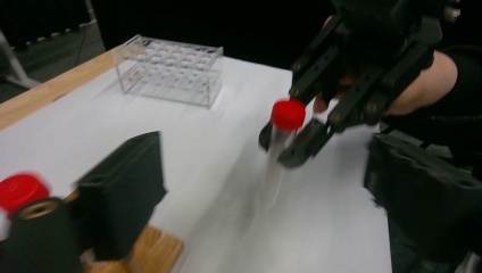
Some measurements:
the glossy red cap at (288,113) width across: 21mm
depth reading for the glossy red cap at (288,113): 155mm
